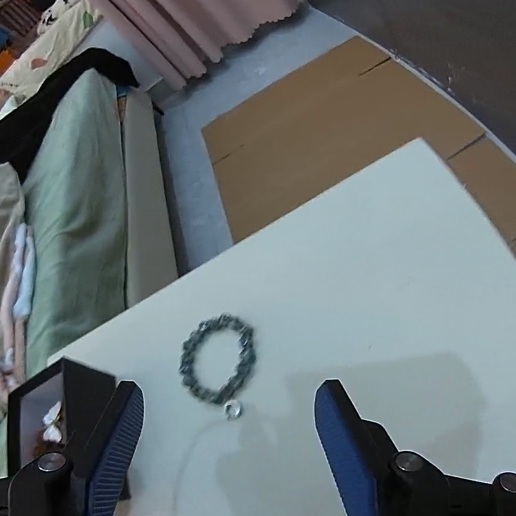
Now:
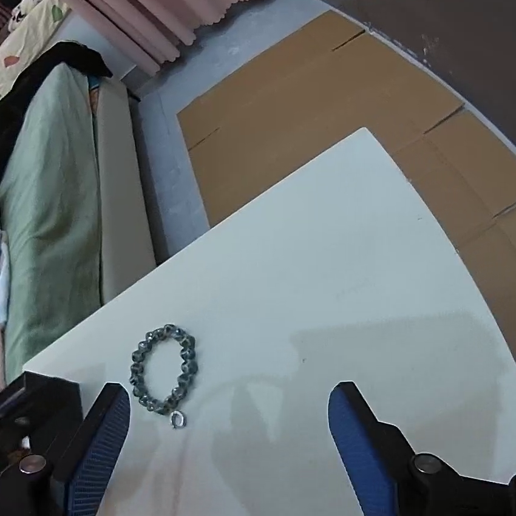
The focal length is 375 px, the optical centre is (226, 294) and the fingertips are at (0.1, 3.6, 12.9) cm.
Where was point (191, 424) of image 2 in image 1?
[243, 415]
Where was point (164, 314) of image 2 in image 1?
[218, 306]
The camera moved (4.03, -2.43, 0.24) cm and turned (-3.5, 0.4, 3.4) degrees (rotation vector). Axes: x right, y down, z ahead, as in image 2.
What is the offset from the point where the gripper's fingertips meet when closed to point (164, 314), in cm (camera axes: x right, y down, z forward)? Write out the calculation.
In image 1: (218, 306)
Lens distortion: small
Without the rotation = (218, 306) rotated by (3.5, -0.4, -3.4) degrees = (215, 284)
Shift in x = 215 − 164 = 51 px
Pixels from centre = 215 − 226 = -11 px
Depth = (focal length × move right − pixels from centre × move ahead) ÷ shift = (375 × 4.03 − (-11) × 0.24) ÷ 51 = (1511.25 − (-2.64)) ÷ 51 = 1513.89 ÷ 51 = 29.7 cm
Right of the camera = (x − centre x) × depth ÷ focal length = (164 − 226) × 29.7 ÷ 375 = -4.9 cm
Down from the camera = (y − centre y) × depth ÷ focal length = (314 − 294) × 29.7 ÷ 375 = 1.6 cm
From the fingertips = (right, down, depth) − fingertips = (-4.9, 1.6, 29.7) − (0.1, 3.6, 12.9) = (-5.0, -2.0, 16.8) cm
Between the fingers? no
